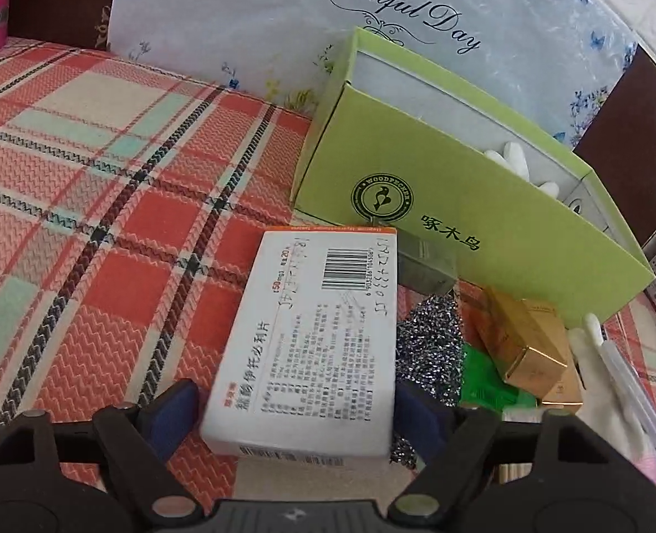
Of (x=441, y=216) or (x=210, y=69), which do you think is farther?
(x=210, y=69)

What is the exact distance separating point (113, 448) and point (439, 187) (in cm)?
20.6

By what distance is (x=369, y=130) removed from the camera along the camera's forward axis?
0.206 metres

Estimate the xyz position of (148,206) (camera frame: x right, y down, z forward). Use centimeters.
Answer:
(-9.5, -3.3, 20.3)

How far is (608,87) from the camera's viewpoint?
1.053ft

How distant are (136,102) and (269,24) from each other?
0.445 feet

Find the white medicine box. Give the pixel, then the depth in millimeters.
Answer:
(311, 349), 142 millimeters

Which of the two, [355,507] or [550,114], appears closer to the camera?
[355,507]

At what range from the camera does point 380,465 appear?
11.7cm

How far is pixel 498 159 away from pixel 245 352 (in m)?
0.307

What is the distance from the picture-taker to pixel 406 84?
0.330m

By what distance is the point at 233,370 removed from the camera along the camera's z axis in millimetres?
137

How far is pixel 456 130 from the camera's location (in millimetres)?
351

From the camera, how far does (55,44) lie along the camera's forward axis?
0.974ft

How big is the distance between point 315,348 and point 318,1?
0.297 metres

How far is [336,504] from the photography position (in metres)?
0.061

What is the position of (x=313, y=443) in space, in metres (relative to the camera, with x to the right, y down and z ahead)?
(-0.004, 0.054, 0.117)

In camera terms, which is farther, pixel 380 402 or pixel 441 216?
pixel 441 216
